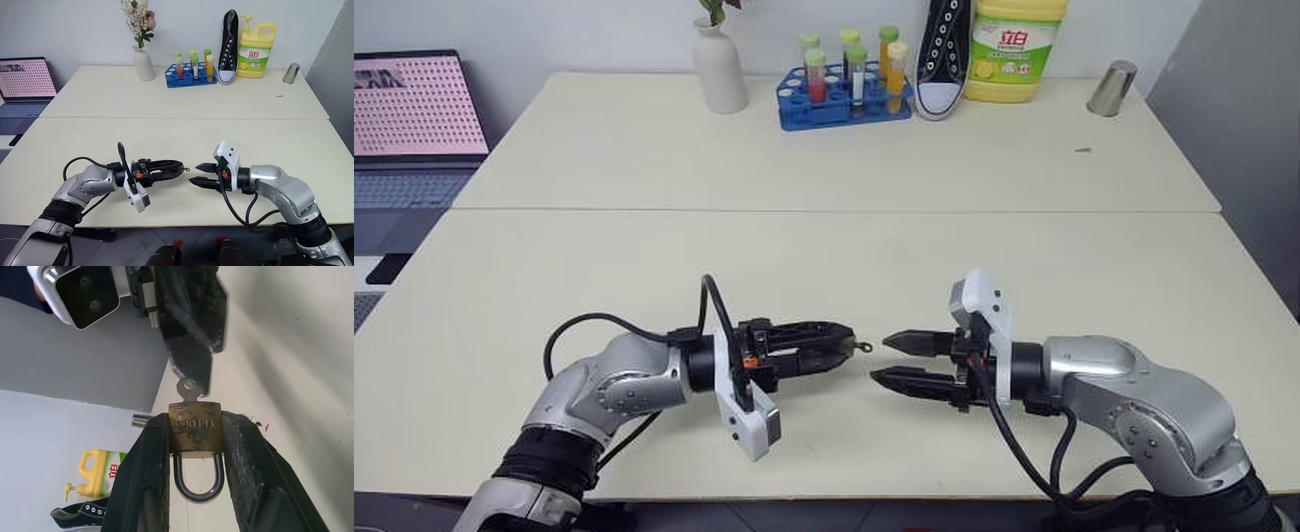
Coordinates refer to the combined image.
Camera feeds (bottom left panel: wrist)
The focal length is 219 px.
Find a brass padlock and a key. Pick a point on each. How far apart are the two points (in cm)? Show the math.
Brass padlock: pixel (195, 427), depth ≈ 8.8 cm
Key: pixel (189, 389), depth ≈ 11.2 cm
Offset in the image plane ≈ 1.7 cm
Depth offset = 11.2 - 8.8 = 2.4 cm
Distance = √(offset in the image plane² + depth offset²) = √(1.7² + 2.4²) = 2.9 cm
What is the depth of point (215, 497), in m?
0.09
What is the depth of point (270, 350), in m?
0.19
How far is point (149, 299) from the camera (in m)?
0.14
